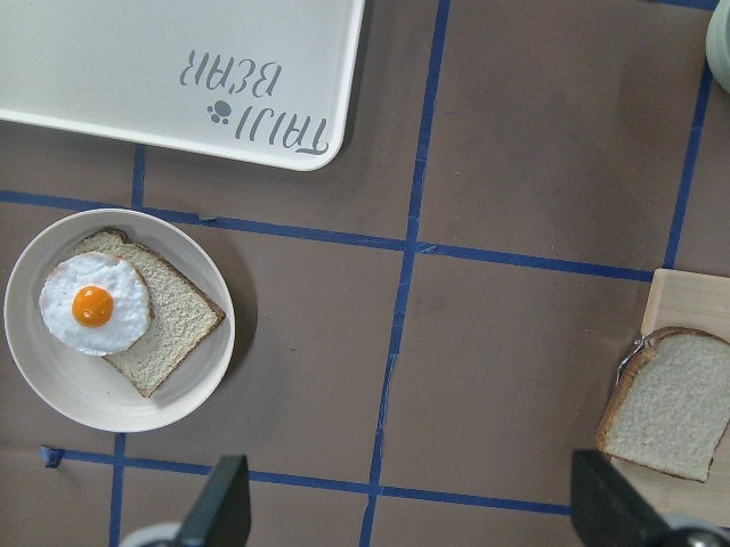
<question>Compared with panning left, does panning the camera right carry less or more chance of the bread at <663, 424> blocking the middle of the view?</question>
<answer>more</answer>
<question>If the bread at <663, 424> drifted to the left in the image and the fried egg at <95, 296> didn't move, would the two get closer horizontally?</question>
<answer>yes</answer>
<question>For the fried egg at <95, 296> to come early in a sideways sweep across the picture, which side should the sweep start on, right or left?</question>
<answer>left</answer>
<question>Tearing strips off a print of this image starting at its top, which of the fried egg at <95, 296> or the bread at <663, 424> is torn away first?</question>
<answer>the fried egg</answer>
